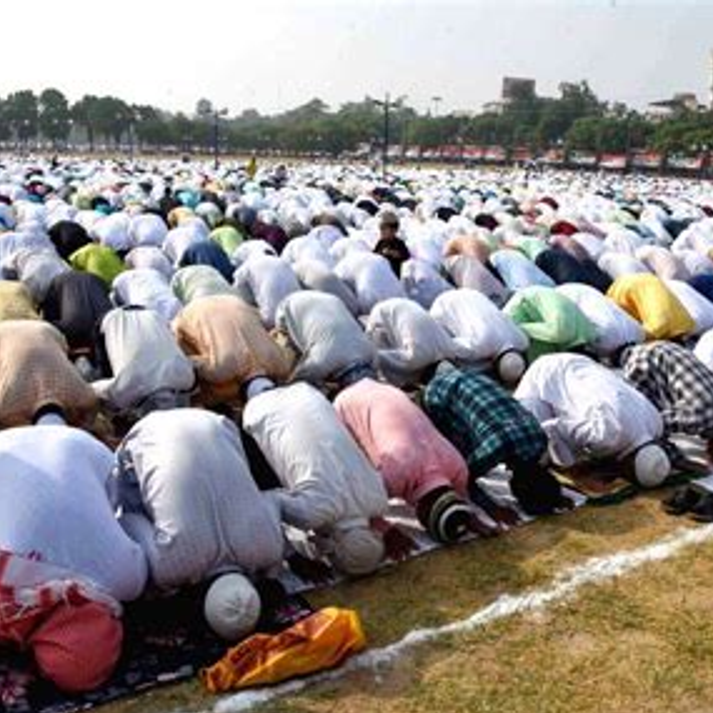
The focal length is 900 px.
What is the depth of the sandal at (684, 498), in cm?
512.9
